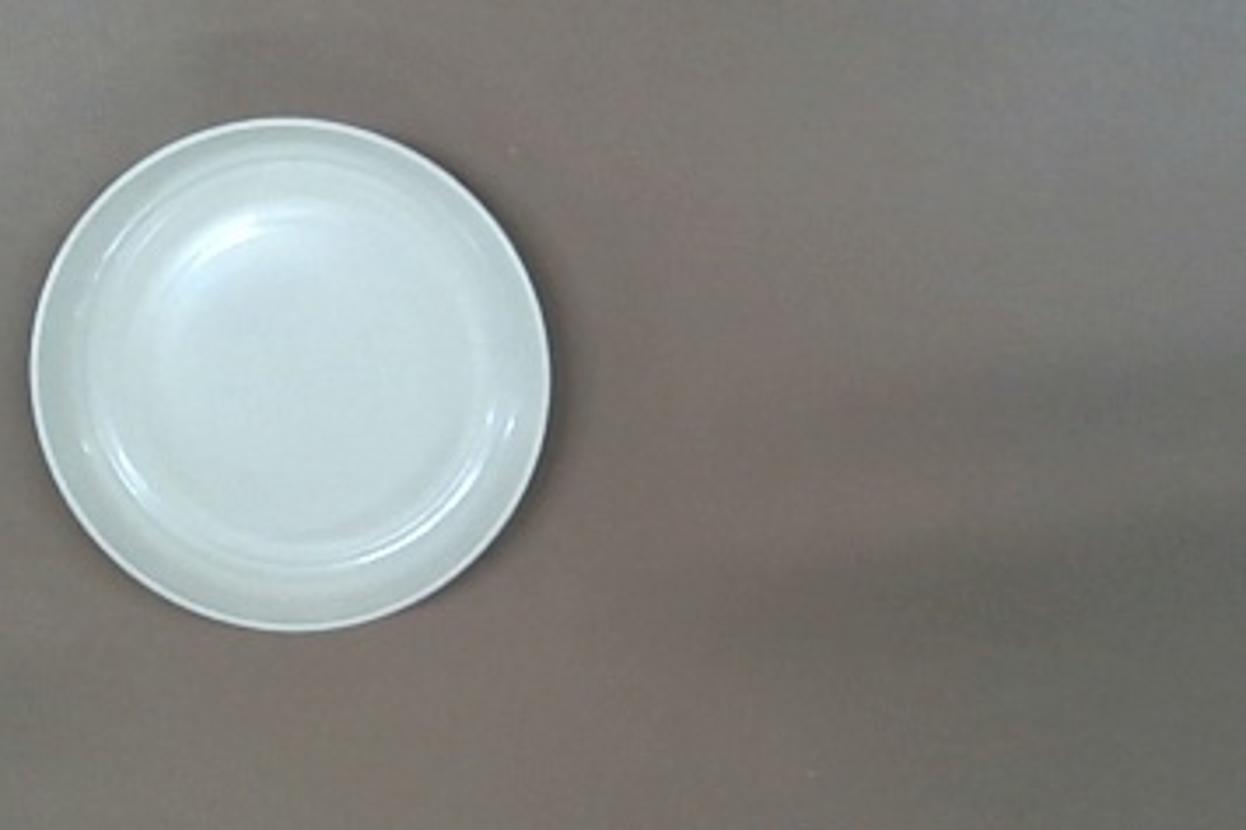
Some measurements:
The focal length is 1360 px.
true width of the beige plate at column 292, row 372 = 0.20 meters
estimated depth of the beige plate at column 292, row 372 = 0.54 meters
